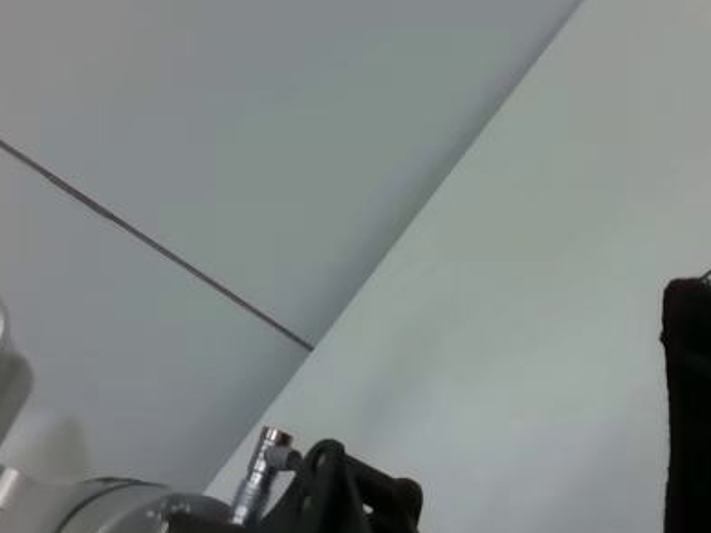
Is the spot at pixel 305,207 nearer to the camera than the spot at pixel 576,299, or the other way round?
The spot at pixel 576,299 is the nearer one.

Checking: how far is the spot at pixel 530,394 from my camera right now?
566 mm from the camera.

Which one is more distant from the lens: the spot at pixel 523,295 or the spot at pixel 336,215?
The spot at pixel 336,215 is more distant.

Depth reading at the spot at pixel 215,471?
It's about 863 mm away.

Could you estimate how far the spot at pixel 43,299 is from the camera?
Approximately 777 mm.

